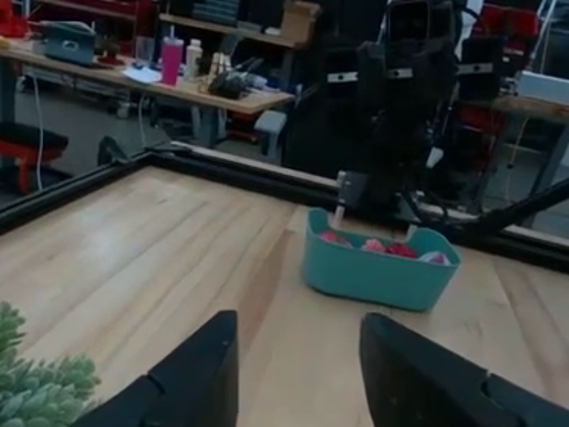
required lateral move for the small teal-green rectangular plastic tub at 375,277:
right
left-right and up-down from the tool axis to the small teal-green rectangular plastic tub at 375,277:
right by 108mm; down by 134mm
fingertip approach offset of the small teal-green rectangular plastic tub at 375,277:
352mm
